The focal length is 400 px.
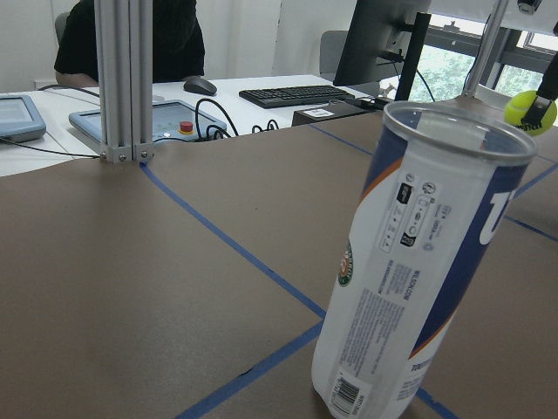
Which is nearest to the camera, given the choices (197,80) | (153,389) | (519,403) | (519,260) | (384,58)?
(153,389)

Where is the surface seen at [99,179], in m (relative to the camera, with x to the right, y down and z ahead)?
(-0.230, -0.041, 0.518)

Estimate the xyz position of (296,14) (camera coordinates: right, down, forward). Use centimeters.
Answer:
(9.8, -113.9, 234.4)

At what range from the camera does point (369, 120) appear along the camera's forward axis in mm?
936

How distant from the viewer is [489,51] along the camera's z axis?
50.39 inches

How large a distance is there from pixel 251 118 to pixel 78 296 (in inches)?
34.14

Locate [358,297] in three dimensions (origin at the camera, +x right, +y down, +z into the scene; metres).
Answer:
(0.045, 0.049, 0.230)

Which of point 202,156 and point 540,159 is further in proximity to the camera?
point 540,159

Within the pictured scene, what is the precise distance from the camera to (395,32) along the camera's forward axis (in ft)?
3.85

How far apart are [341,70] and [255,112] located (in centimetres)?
29.2

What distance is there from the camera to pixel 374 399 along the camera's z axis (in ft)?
0.83

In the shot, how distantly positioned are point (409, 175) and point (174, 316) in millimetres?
240

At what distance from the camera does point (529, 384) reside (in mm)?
337

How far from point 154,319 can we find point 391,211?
228 millimetres

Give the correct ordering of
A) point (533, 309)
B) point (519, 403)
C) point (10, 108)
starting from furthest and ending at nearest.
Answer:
point (10, 108), point (533, 309), point (519, 403)

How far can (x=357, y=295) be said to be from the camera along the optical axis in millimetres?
230

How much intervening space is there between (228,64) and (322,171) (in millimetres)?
2171

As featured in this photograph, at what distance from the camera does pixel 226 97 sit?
1.30 metres

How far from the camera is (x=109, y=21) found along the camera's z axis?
1.567ft

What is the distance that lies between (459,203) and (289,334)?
20.8 cm

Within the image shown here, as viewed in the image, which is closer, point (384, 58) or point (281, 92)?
point (384, 58)

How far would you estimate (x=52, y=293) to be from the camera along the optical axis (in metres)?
0.34

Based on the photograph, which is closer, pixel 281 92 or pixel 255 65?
pixel 281 92
